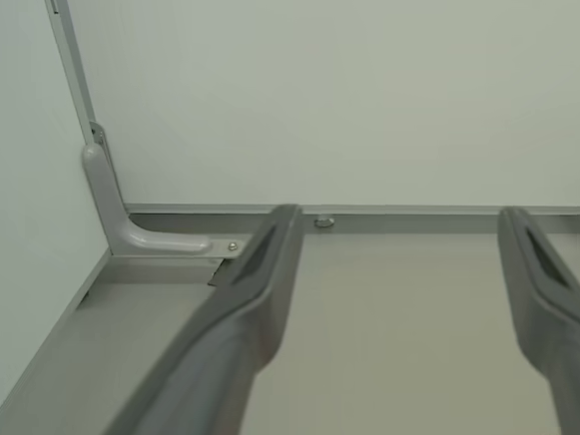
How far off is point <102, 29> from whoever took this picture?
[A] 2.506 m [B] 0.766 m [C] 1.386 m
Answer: B
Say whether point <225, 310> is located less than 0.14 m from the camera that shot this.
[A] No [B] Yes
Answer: B
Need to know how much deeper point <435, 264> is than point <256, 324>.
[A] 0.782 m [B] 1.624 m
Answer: A
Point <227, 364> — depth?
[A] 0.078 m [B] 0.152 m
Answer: A
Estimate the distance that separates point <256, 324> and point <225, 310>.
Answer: 0.006 m.
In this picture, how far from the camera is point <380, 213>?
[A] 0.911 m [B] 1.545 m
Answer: A
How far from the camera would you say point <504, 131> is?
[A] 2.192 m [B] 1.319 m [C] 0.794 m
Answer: C
